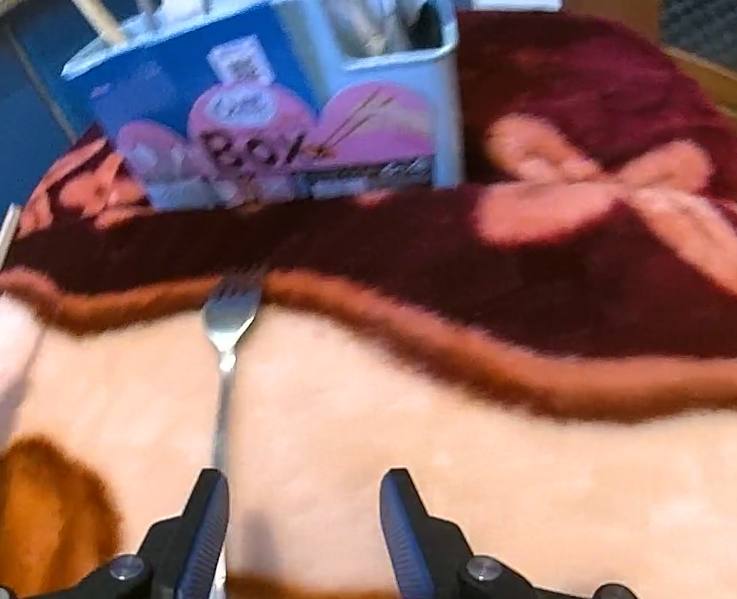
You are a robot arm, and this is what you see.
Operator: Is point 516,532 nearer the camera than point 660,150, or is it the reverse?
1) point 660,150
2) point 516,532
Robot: 2) point 516,532
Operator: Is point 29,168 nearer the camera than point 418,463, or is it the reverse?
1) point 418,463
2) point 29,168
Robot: 1) point 418,463
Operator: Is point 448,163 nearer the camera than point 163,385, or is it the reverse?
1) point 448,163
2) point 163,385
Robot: 2) point 163,385
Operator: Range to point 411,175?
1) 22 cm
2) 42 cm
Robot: 1) 22 cm
